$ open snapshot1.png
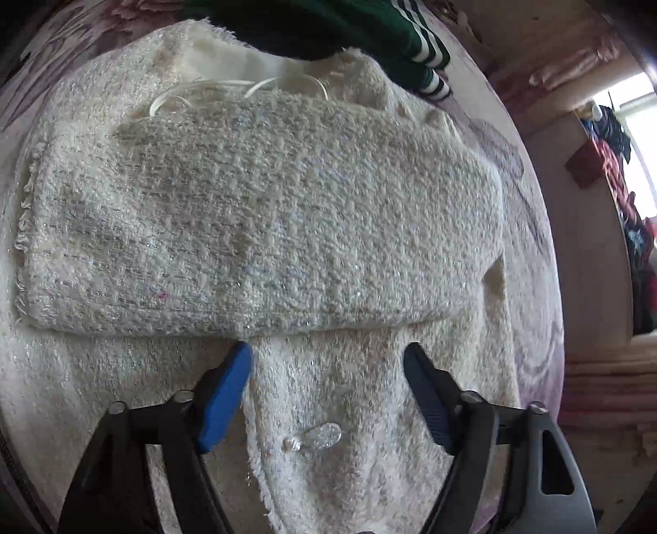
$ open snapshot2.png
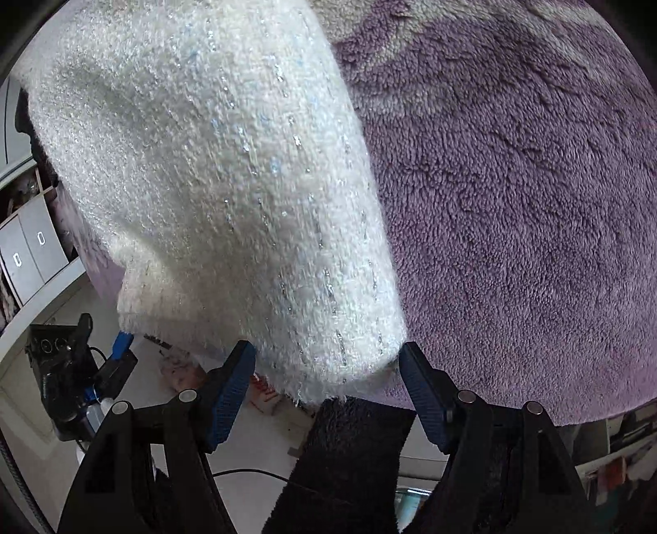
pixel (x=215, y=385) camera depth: 7.9cm
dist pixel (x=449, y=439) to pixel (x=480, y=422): 1.1cm
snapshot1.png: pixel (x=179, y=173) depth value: 12.5cm
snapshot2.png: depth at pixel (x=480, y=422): 5.6cm
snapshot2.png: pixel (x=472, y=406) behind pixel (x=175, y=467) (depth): 2.2cm
